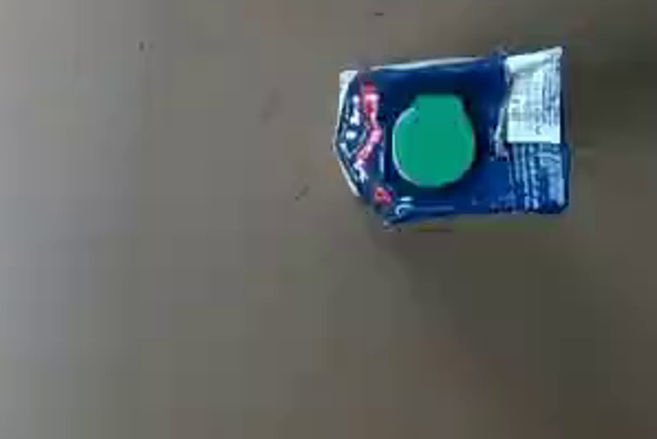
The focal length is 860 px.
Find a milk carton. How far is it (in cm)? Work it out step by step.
Pixel: (446, 140)
Endpoints: (444, 61), (458, 214)
Apparent size = sqrt((458 - 444)^2 + (214 - 61)^2) = 154 px
Physical size ≈ 6.1 cm
Depth = focal length * physical size / apparent size = 860 * 6.1 / 154 = 34.1 cm
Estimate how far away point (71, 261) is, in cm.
54.3
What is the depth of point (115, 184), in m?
0.534
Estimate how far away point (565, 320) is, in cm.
53.5
